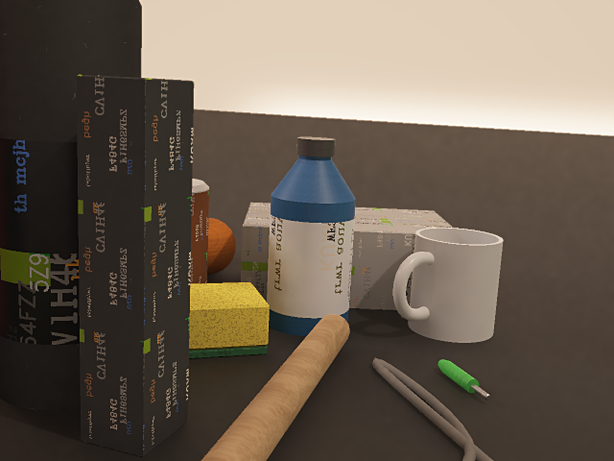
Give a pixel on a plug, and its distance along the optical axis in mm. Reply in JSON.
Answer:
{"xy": [461, 378], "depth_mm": 472}

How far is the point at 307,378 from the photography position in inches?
16.82

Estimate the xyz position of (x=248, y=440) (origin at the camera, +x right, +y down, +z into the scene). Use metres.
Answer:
(-0.028, 0.100, 0.341)

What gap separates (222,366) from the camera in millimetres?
491

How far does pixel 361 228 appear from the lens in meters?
0.64

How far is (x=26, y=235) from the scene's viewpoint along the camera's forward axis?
1.294 ft

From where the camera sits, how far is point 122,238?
1.145 feet

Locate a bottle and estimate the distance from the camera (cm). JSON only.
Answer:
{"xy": [310, 241], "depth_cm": 54.5}

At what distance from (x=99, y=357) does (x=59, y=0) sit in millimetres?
186

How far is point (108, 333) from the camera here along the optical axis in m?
0.36

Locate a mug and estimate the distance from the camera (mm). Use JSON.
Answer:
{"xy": [451, 284], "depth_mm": 556}

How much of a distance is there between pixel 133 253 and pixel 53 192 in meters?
0.07

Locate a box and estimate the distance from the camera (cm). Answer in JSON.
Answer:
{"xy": [133, 257], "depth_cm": 34.8}

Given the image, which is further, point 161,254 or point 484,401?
point 484,401

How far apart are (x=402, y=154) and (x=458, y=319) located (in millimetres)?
1788

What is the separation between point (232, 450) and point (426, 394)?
0.16 meters

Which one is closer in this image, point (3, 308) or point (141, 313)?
point (141, 313)

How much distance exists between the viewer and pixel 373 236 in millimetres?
624

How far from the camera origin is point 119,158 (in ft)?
1.12

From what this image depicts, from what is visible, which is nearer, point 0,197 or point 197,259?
point 0,197

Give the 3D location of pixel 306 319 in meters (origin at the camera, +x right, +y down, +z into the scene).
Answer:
(0.000, 0.069, 0.557)
